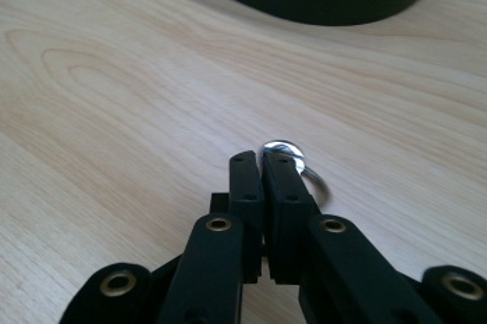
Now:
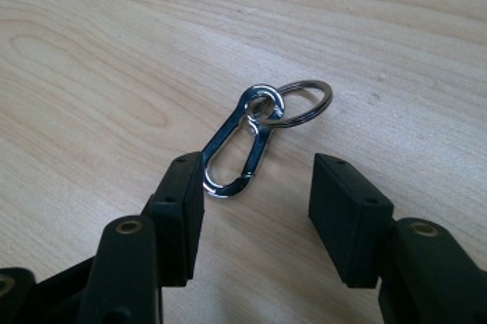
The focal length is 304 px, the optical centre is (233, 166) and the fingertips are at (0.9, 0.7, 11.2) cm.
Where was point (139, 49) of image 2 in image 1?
[207, 96]
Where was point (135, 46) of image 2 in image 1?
[203, 93]
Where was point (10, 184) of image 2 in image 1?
[36, 208]
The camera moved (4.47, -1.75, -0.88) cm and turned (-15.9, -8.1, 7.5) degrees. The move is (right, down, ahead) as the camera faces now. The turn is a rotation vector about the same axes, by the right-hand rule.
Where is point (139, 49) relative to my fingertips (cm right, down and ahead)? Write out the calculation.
Match in image 1: (207, 96)
Lens distortion: small
Corrected for the turn = (207, 96) rotated by (15.9, 8.1, -7.5) degrees = (234, 1)
Disparity in x = 234 − 139 = 95 px
Pixels from centre = 234 − 233 = 1 px
Depth = (focal length × move right − pixels from centre × move ahead) ÷ disparity = (304 × 4.47 − 1 × (-0.88)) ÷ 95 = (1358.88 − (-0.88)) ÷ 95 = 1359.76 ÷ 95 = 14.3 cm
Right of the camera = (x − centre x) × depth ÷ focal length = (139 − 233) × 14.3 ÷ 304 = -4.4 cm
Down from the camera = (y − centre y) × depth ÷ focal length = (49 − 166) × 14.3 ÷ 304 = -5.5 cm
From the fingertips = (right, down, depth) − fingertips = (-4.4, -5.5, 14.3) − (0.9, 0.7, 11.2) = (-5.3, -6.2, 3.1) cm
Would the fingertips close on that exact spot? no
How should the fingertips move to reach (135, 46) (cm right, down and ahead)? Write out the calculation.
Match in image 1: (203, 93)
Lens distortion: small
Corrected for the turn = (203, 93) rotated by (15.9, 8.1, -7.5) degrees = (229, -2)
Disparity in x = 229 − 135 = 94 px
Pixels from centre = 229 − 233 = -4 px
Depth = (focal length × move right − pixels from centre × move ahead) ÷ disparity = (304 × 4.47 − (-4) × (-0.88)) ÷ 94 = (1358.88 − 3.52) ÷ 94 = 1355.36 ÷ 94 = 14.4 cm
Right of the camera = (x − centre x) × depth ÷ focal length = (135 − 233) × 14.4 ÷ 304 = -4.6 cm
Down from the camera = (y − centre y) × depth ÷ focal length = (46 − 166) × 14.4 ÷ 304 = -5.7 cm
From the fingertips = (right, down, depth) − fingertips = (-4.6, -5.7, 14.4) − (0.9, 0.7, 11.2) = (-5.5, -6.4, 3.2) cm
Would the fingertips close on that exact spot? no
